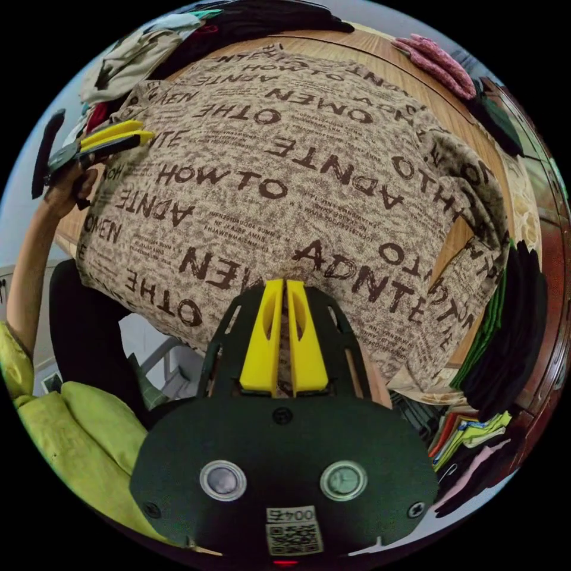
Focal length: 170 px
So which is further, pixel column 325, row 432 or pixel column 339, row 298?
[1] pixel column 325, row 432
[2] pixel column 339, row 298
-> [2]
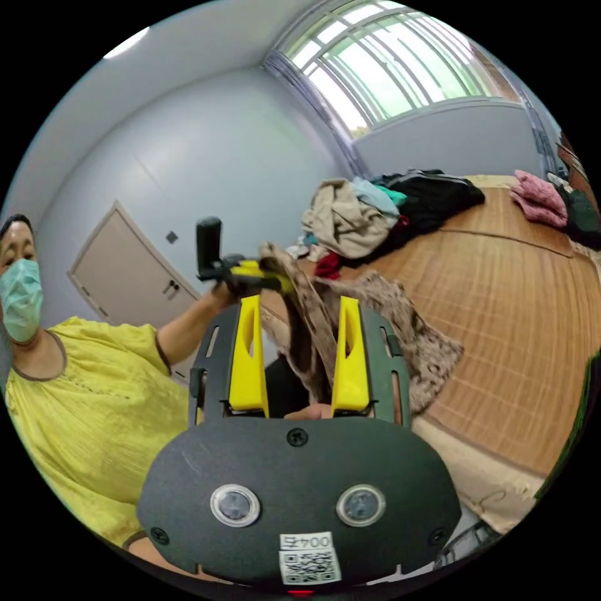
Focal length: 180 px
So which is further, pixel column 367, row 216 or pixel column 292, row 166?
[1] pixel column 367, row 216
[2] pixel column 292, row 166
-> [2]
